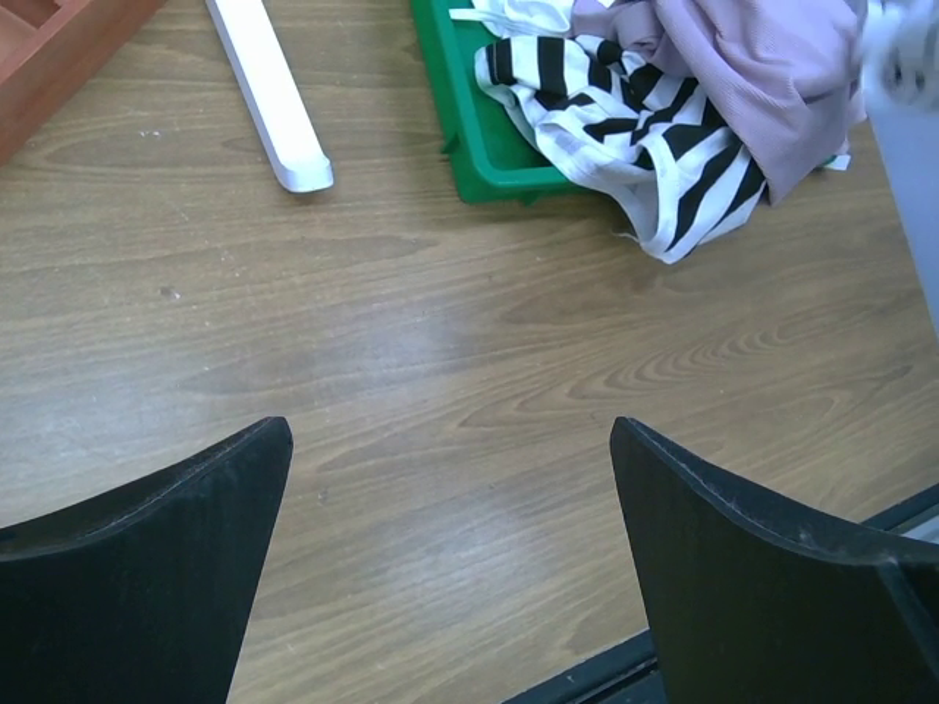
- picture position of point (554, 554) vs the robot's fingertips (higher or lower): Lower
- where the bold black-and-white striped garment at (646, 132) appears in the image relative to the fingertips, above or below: Above
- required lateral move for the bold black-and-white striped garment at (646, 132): Right
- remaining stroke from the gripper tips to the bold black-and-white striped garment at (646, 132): 29 centimetres
